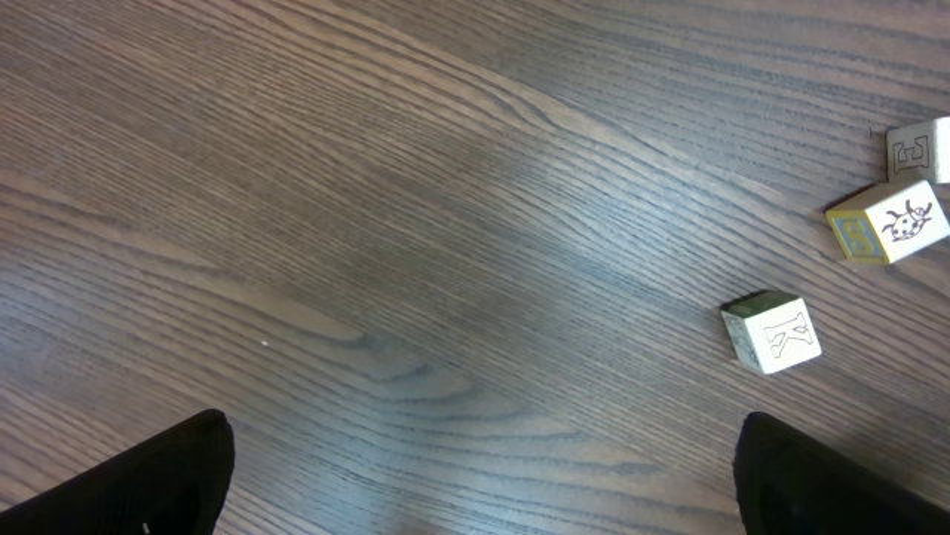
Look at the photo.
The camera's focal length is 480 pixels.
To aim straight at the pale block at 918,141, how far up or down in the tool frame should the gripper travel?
up: 2.5 cm
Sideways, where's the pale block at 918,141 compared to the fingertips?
right: 21.4 cm
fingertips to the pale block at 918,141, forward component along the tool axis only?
~16.5 cm
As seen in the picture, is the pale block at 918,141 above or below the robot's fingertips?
above
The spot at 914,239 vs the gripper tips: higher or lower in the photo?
higher
